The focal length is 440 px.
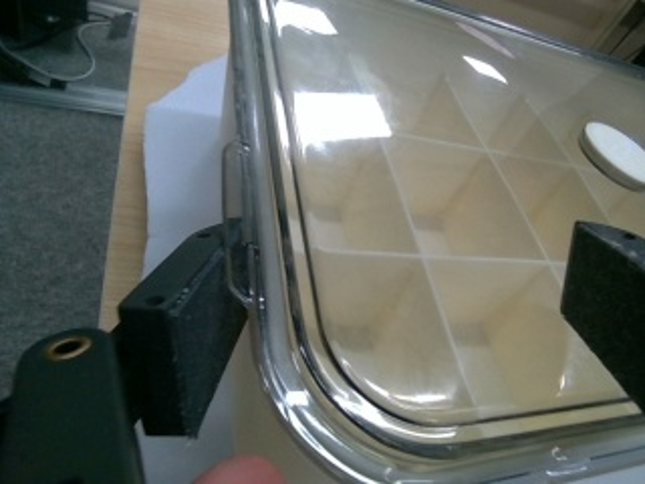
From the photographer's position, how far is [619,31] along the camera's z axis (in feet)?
5.10

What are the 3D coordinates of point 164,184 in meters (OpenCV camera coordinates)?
(-0.068, -0.025, 0.197)

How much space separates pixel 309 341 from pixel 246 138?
0.05 metres

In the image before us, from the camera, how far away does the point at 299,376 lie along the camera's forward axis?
6.4 centimetres

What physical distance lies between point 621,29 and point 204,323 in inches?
80.60

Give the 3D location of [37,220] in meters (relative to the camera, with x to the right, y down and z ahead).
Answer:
(-0.551, -0.041, 0.900)

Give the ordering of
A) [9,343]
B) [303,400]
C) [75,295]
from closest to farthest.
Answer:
[303,400] < [9,343] < [75,295]

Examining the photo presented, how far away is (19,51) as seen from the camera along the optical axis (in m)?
1.14

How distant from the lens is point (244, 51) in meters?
0.12

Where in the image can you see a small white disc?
(619, 154)

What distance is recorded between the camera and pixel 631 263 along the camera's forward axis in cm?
7.1

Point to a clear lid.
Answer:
(460,202)

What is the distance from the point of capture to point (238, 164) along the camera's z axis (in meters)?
0.09

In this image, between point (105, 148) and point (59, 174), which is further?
point (105, 148)

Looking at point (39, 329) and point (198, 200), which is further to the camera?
point (39, 329)

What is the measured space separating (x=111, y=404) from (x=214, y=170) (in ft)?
0.55

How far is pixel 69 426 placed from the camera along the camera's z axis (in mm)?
51

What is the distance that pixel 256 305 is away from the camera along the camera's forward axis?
71 millimetres

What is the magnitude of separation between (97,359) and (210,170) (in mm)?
159
